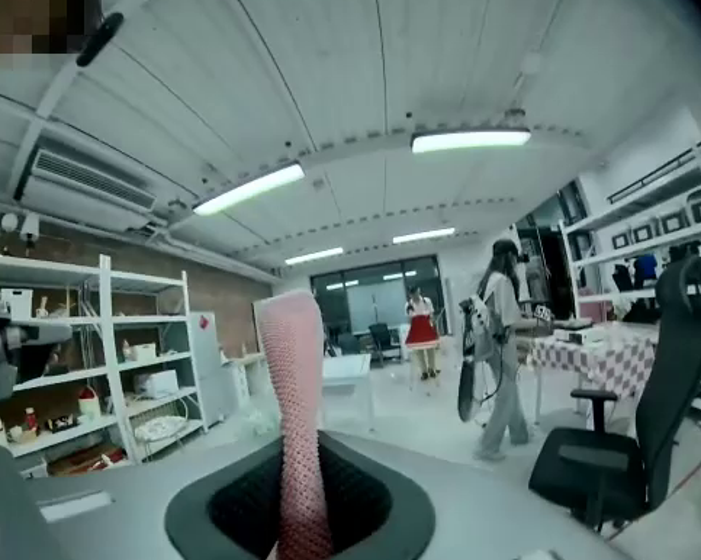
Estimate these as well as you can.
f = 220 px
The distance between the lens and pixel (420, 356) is 3.52 m.
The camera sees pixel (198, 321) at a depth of 2.26 m.
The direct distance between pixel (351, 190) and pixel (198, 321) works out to 2.67 m.
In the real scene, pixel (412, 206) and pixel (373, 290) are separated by 2.27 m, point to point.
